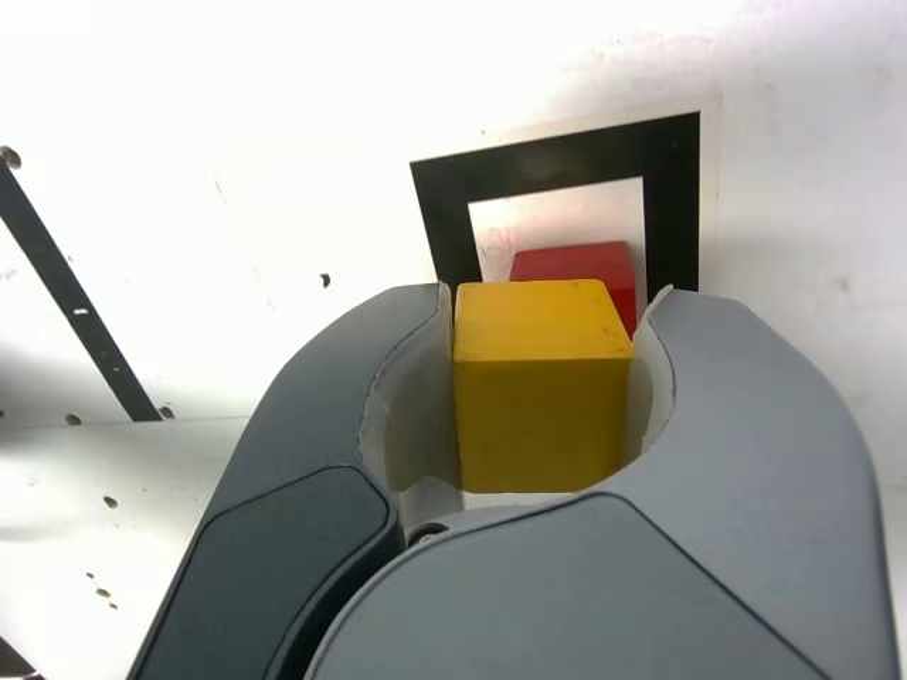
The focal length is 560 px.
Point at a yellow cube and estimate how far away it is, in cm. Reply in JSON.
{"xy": [527, 418], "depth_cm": 12.1}
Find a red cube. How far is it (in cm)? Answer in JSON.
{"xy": [605, 262], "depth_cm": 18.8}
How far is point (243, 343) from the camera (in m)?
0.258
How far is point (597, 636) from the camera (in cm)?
5.1
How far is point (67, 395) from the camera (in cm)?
30.0
